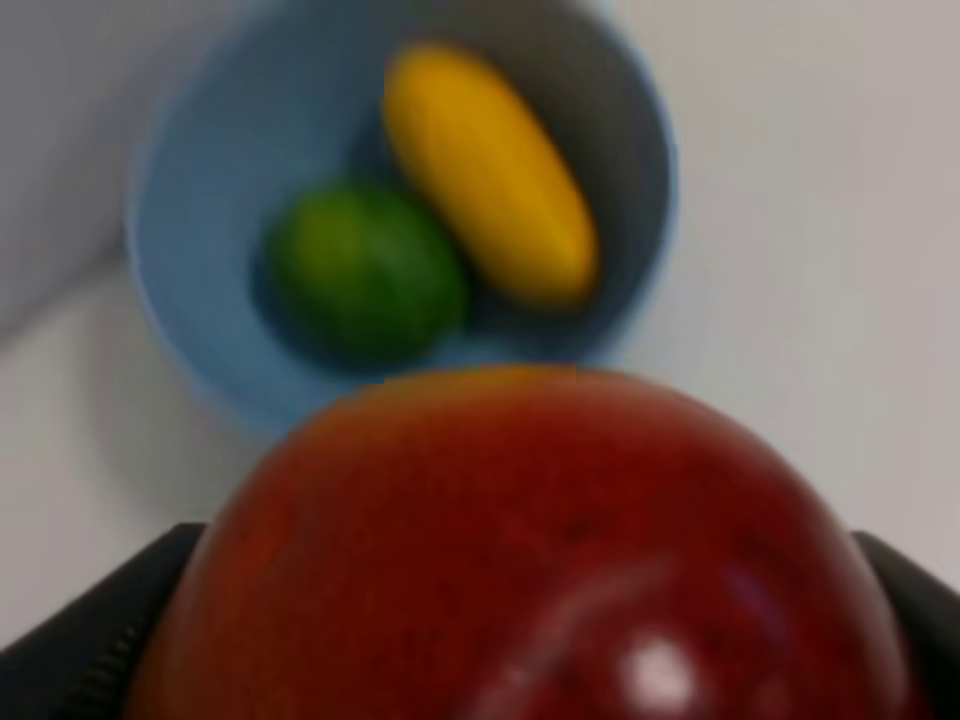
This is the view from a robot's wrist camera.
3D distance between the lime located at x=365, y=270 and the bowl located at x=197, y=321 (m) = 0.068
width of the lime located at x=365, y=270 in scene (m) = 0.067
camera depth of the bowl located at x=197, y=321 (m) = 0.352
